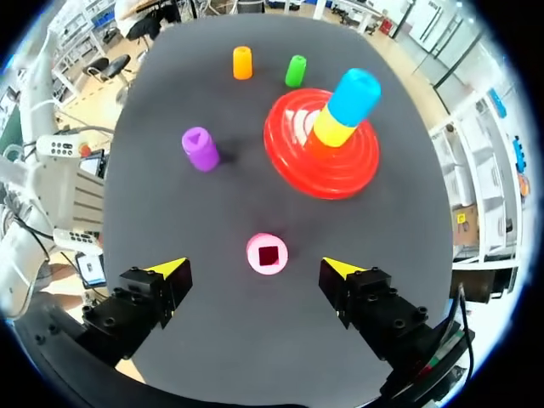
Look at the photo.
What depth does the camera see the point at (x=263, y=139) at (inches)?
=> 9
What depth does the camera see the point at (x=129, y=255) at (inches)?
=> 7
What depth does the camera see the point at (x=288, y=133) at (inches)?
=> 8
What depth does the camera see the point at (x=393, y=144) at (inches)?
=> 10
